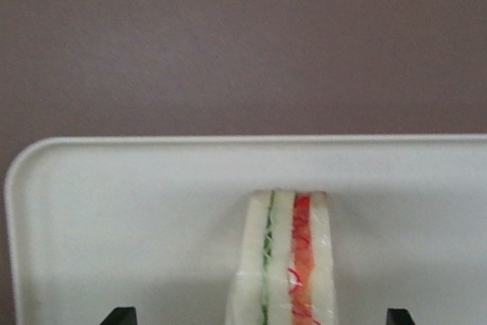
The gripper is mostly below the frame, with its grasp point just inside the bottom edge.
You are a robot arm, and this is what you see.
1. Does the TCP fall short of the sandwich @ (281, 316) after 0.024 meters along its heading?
Yes
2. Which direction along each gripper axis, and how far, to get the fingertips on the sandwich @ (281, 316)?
Right 0.005 meters, down 0.020 meters and forward 0.037 meters
